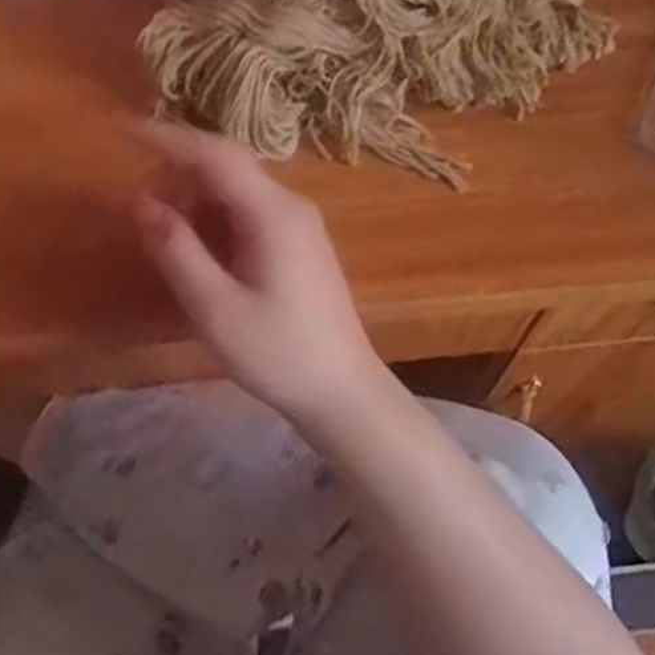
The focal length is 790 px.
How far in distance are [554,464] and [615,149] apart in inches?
7.07

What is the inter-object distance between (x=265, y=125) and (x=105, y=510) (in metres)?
0.27

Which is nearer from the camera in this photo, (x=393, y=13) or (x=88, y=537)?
(x=393, y=13)

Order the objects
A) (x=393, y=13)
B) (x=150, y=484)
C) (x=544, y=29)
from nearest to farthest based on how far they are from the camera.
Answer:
1. (x=393, y=13)
2. (x=544, y=29)
3. (x=150, y=484)

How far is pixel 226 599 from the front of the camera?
18.82 inches

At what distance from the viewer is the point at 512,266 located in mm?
402

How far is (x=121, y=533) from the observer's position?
51.1 centimetres

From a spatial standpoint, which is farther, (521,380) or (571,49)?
(521,380)

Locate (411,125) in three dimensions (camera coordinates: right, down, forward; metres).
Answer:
(0.047, -0.113, 0.431)

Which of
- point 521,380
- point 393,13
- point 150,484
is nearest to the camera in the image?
point 393,13

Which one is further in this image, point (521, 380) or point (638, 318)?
point (521, 380)

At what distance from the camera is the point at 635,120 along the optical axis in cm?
43.4

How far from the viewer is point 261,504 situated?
1.565ft

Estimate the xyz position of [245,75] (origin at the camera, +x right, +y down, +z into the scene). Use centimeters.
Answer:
(-4.3, -13.3, 40.4)

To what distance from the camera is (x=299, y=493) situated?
465mm

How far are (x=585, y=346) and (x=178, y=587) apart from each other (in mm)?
324

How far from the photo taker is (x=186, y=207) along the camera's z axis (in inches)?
12.96

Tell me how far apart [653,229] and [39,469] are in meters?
0.41

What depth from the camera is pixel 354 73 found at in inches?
16.50

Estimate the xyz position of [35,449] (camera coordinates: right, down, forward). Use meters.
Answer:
(-0.195, 0.080, 0.552)

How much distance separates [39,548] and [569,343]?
1.247ft

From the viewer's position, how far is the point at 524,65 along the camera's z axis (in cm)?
43.2

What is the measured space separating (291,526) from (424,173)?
0.698ft
